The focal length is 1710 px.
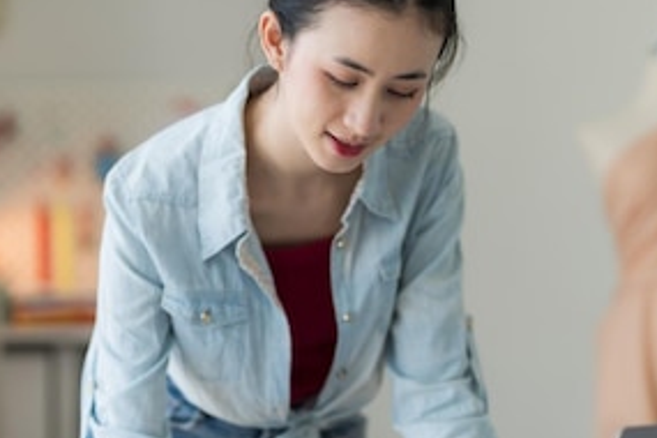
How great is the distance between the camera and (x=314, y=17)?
1683mm

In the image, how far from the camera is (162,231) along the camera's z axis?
5.85 feet

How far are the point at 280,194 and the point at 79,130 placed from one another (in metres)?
2.65

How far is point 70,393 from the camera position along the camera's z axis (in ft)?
14.1

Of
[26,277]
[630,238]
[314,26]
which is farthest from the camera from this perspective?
[26,277]

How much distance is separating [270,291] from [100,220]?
8.54 ft

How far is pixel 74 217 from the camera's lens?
4405mm

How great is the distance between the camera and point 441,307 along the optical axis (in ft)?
6.25

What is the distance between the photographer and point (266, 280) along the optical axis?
1843mm

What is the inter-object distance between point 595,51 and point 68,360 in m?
1.59

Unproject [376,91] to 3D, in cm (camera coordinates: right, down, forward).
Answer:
(5, -12, 163)

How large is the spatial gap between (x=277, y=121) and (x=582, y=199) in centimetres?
274

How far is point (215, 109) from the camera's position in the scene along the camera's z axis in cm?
188

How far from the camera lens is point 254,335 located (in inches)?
74.0

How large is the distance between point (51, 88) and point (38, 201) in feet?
0.99

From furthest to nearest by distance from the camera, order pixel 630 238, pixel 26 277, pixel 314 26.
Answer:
1. pixel 26 277
2. pixel 630 238
3. pixel 314 26

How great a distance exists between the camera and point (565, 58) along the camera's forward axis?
4516 mm

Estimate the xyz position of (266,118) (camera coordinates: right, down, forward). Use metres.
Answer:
(-0.07, -0.11, 1.88)

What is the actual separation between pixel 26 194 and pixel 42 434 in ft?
2.09

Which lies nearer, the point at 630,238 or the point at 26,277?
the point at 630,238

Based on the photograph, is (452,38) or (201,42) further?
(201,42)

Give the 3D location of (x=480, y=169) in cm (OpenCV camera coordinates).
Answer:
(40, -13, 452)

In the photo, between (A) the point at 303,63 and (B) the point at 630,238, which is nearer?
(A) the point at 303,63
